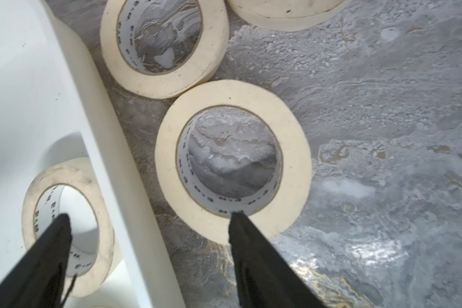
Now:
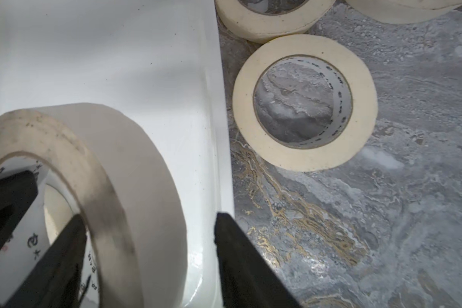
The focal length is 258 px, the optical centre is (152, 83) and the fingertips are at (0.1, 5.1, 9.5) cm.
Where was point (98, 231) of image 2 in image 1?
out of view
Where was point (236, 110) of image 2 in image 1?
[165, 189]
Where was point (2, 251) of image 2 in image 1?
out of view
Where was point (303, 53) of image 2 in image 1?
[210, 105]
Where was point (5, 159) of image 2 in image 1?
out of view
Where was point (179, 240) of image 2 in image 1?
out of view
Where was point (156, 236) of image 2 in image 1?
out of view
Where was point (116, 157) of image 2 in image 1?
out of view
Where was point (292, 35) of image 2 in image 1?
[195, 88]
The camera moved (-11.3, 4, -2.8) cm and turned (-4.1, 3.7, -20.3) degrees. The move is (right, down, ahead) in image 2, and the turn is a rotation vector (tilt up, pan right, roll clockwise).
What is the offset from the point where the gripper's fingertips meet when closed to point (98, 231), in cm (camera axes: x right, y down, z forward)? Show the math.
Same point in image 1: out of view, so can't triangulate
Depth by eye ≈ 8.4 cm
Right of the camera ≈ -1.8 cm
Down from the camera ≈ 4.5 cm
From the fingertips = (right, down, depth) - fingertips = (-1.8, 4.5, 8.4) - (0.1, 5.1, 9.5) = (-1.9, -0.6, -1.1) cm
Would the fingertips close on that exact spot? maybe
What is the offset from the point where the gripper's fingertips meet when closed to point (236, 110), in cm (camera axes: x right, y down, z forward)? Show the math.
Same point in image 1: (165, 189)
Lens distortion: small
Without the rotation = (165, 189) rotated by (4.1, -3.7, 20.3) degrees = (115, 164)
Disparity in x = 115 - 236 = -121 px
Pixels from centre = 115 - 152 = -37 px
Depth = (focal length × move right - pixels from centre × move ahead) / disparity = (258 × (-11.3) - (-37) × (-2.8)) / (-121) = (-2915.4 - 103.6) / (-121) = -3019 / (-121) = 25.0 cm
Right of the camera ≈ 8.2 cm
Down from the camera ≈ 2.4 cm
From the fingertips = (right, down, depth) - fingertips = (8.2, 2.4, 25.0) - (0.1, 5.1, 9.5) = (8.1, -2.7, 15.5) cm
Would the fingertips close on that exact spot? no
